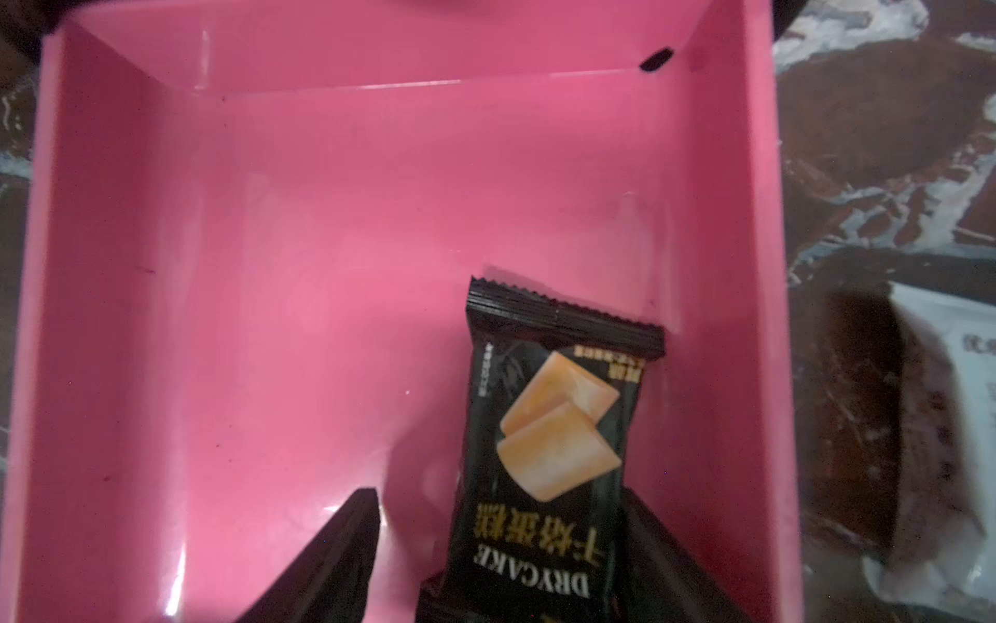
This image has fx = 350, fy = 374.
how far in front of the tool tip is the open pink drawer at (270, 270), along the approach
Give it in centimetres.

4.2 centimetres

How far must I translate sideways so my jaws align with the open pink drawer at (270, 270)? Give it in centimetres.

left: 7.1 centimetres

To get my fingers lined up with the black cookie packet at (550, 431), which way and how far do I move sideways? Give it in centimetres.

right: 1.4 centimetres

